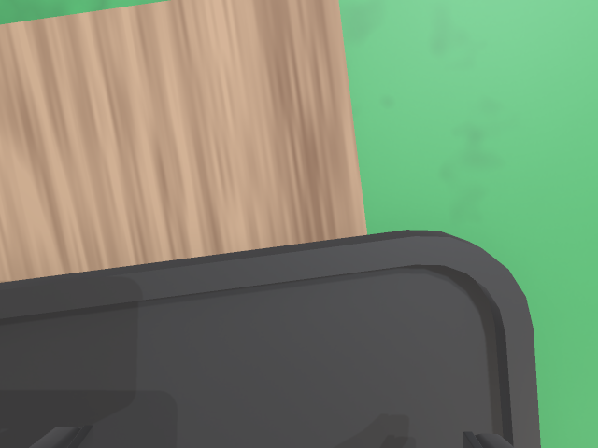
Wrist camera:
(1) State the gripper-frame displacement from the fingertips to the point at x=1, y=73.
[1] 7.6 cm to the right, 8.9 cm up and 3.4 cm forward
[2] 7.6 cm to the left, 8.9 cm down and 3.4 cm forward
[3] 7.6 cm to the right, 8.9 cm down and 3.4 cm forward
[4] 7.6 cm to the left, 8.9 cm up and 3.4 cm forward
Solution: 4
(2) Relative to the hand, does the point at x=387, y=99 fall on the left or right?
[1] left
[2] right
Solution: 2
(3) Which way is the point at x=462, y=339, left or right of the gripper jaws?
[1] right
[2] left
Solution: 1
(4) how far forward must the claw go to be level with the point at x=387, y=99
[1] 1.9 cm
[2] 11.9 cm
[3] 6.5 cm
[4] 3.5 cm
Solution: 4
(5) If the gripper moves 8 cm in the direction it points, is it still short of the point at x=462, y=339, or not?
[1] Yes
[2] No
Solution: 2
